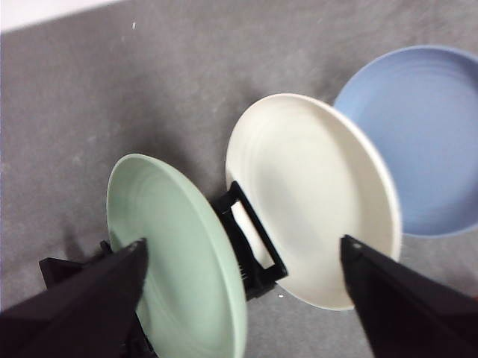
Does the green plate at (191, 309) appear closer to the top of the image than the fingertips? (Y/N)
N
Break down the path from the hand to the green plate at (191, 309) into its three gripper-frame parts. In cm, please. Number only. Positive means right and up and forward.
(-4.4, -12.7, +12.0)
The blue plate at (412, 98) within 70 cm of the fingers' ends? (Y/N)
Y
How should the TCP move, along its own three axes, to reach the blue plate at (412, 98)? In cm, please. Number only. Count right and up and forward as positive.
(+18.1, +2.4, +27.1)
